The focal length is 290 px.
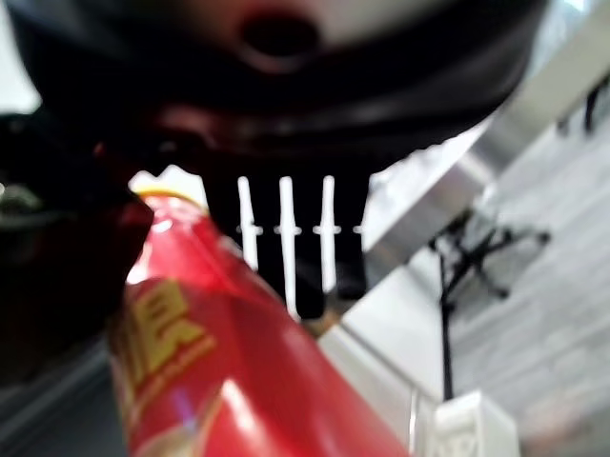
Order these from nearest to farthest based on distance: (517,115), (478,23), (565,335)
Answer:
(478,23)
(517,115)
(565,335)

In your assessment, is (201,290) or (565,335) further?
(565,335)

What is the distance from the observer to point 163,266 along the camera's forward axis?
0.075 meters

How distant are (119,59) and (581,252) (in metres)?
1.706

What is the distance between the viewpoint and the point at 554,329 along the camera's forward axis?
1097 mm

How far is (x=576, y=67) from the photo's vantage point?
22.8cm

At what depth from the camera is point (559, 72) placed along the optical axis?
23.6cm

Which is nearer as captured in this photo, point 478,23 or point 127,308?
point 478,23

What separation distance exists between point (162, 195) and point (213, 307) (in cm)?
8.3

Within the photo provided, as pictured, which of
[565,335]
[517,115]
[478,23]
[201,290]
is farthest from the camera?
[565,335]

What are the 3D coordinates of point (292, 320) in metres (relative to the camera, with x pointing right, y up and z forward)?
(-0.003, -0.021, 0.073)

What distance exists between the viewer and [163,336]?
0.061 m

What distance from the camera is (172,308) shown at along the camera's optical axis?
6.6 cm

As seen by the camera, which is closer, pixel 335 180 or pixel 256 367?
pixel 256 367

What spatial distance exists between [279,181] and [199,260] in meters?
0.035

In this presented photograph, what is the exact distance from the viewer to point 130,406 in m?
0.058

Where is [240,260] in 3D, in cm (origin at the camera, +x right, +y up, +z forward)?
(-1.9, -0.7, 8.6)

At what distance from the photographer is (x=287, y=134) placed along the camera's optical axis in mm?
61

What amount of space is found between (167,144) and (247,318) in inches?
1.62

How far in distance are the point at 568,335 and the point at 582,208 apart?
2.376 feet

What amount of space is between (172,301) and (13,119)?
0.157 feet

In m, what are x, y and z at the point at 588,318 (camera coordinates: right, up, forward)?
(1.023, -0.288, 1.015)

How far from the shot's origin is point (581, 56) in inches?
8.82
